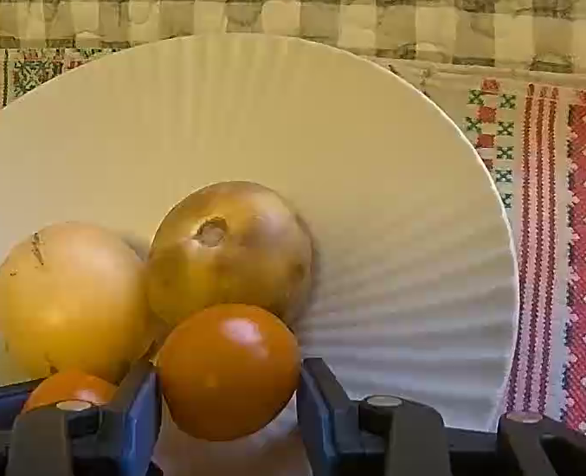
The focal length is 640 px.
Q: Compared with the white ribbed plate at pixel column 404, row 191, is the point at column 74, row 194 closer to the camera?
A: No
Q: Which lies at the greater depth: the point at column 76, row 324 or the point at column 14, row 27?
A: The point at column 14, row 27
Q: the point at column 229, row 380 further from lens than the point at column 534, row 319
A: No
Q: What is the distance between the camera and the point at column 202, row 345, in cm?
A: 13cm
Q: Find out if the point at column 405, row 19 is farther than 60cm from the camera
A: No
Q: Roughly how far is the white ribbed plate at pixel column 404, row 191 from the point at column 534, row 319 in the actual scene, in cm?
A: 6cm
